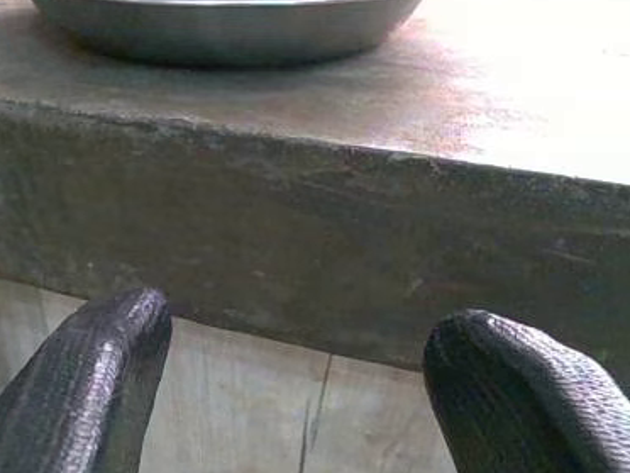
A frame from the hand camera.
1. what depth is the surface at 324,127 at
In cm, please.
20.8 cm.
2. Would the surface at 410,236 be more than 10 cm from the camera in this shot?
Yep.
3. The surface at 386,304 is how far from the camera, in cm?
21.6 cm.
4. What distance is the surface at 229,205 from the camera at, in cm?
21.3 cm.
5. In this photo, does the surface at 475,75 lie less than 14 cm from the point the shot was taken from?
Nope.
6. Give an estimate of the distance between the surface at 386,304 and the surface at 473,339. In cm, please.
12.2 cm.
